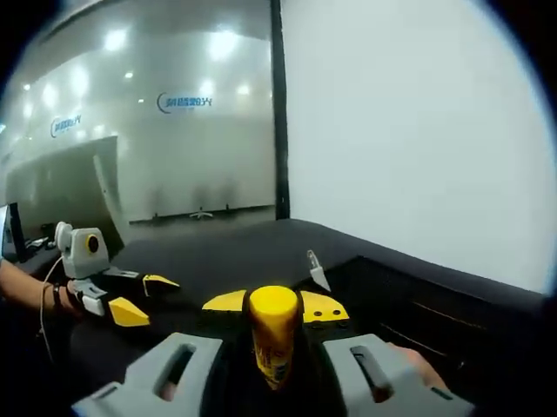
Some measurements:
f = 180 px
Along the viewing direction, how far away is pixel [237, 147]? I'd say 74 cm.
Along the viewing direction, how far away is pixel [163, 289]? I'd say 20 cm.
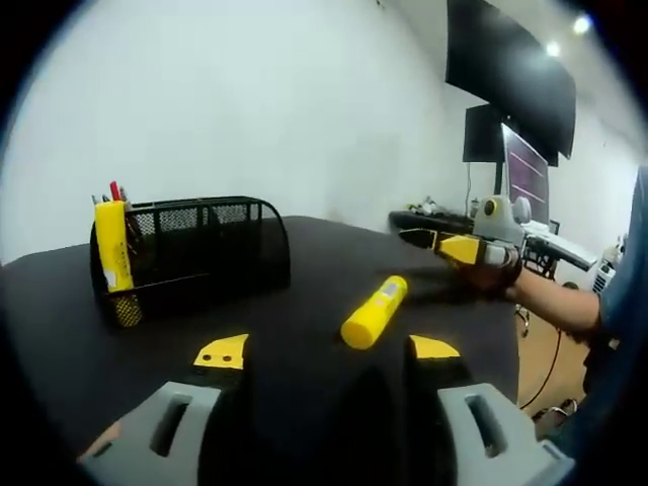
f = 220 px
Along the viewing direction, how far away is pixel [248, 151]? I'd say 58 cm.
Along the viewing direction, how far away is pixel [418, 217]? I'd say 115 cm.
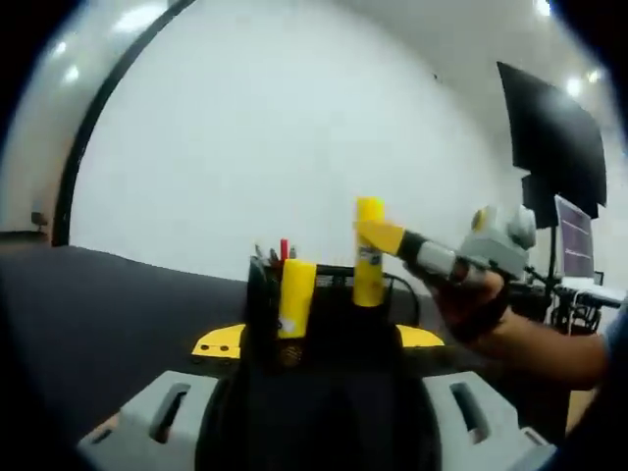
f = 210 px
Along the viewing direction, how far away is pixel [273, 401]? I'd say 12 cm.
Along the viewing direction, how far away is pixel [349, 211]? I'd say 72 cm.
